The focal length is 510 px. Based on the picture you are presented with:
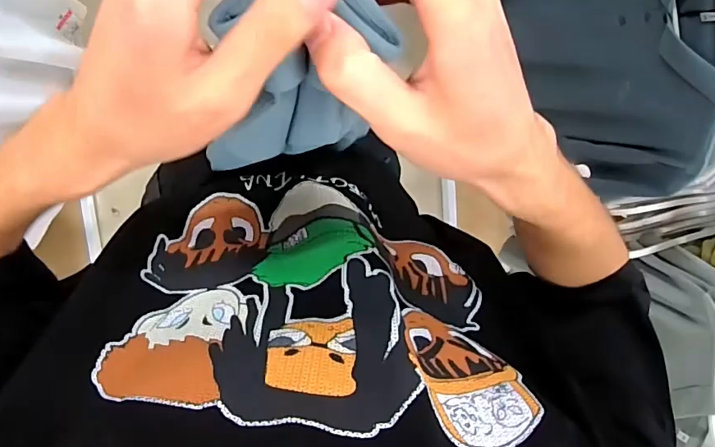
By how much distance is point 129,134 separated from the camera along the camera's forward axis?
0.593 ft

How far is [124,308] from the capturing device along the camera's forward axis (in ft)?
1.021

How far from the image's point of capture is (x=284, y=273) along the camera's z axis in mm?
338

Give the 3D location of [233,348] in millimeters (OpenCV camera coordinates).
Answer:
(-66, 71, 273)

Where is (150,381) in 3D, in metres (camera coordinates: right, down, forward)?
(-0.107, 0.090, 0.252)

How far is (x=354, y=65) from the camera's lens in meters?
0.175

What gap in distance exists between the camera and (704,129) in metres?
0.509

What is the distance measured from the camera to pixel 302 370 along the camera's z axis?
25.4 cm

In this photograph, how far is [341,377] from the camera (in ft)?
0.828

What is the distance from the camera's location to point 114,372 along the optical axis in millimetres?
262

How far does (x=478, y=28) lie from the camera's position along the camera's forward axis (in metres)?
0.171
